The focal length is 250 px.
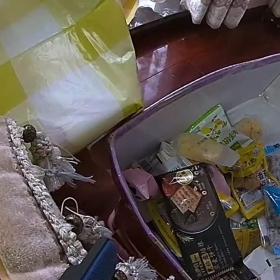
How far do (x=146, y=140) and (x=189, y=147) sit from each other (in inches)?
2.08

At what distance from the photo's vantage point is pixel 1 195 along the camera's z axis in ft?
0.32

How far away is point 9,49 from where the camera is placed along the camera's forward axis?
0.661ft

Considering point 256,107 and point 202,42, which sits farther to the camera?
point 202,42

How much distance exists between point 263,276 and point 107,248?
0.747ft

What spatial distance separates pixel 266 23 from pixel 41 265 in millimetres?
1748

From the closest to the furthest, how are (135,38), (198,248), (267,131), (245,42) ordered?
1. (198,248)
2. (267,131)
3. (135,38)
4. (245,42)

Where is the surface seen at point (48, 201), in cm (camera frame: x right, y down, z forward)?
(-4.4, 2.7, 10.9)

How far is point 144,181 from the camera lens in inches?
9.48

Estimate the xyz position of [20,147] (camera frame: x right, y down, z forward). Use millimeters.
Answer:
(-65, 2, 123)

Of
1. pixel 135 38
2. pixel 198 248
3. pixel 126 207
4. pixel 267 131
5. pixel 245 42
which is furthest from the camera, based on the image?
pixel 245 42

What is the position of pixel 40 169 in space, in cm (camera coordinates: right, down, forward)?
(-5.4, 1.4, 12.7)

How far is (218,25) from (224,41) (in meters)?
0.19

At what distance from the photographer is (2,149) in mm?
116

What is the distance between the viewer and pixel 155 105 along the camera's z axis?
0.695 feet

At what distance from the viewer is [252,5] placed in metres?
1.20

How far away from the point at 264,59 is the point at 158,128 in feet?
0.49

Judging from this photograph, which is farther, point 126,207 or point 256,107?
point 256,107

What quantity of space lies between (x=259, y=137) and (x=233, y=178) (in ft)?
0.29

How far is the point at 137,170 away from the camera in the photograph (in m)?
0.26

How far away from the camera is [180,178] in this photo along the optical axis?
25.6 cm

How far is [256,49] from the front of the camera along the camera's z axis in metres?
1.22

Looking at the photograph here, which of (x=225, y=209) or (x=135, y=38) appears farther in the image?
(x=135, y=38)
